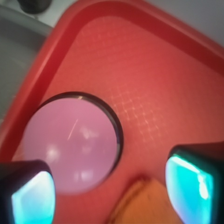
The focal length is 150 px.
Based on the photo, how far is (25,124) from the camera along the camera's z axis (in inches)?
5.31

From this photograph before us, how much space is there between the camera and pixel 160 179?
14.8 cm

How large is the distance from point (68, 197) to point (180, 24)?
19.6 cm

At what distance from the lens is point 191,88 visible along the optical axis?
0.154m

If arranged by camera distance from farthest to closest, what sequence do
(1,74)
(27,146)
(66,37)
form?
(1,74) > (66,37) > (27,146)

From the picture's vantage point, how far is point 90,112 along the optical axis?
0.373ft

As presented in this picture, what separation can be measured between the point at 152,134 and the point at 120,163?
41 millimetres

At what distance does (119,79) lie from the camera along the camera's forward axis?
0.148 meters

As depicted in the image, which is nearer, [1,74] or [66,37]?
[66,37]

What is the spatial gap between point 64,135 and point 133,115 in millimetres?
67

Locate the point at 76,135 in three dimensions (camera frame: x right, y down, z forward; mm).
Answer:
(-26, 17, 111)

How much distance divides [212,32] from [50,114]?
0.607 ft

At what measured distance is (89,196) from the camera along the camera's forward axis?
0.141 m

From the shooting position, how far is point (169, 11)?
15.5 cm

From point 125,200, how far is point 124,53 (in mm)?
137

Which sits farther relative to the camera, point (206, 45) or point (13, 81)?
point (13, 81)

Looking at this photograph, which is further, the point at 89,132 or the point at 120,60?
the point at 120,60

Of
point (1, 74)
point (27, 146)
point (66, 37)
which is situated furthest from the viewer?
point (1, 74)

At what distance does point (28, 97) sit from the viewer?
127 millimetres

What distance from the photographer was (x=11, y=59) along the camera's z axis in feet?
0.633

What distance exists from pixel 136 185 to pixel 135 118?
0.061 meters

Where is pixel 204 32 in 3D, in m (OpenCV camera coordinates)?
(0.099, -0.086, 0.158)

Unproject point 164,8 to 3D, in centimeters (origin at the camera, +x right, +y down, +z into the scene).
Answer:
(5.5, -10.7, 15.5)
